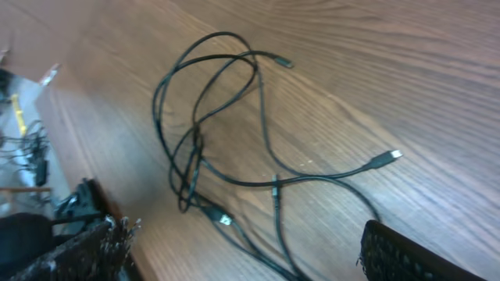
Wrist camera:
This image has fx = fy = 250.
Need depth of the small plug at (389, 156) from the camera. Answer in a sentence.
=> The distance from the camera to the small plug at (389, 156) is 0.274 m.
Which way should the end effector shift to line up with the small plug at (389, 156), left or right? Answer in a sentence.
=> To center on the small plug at (389, 156), the arm must translate right.
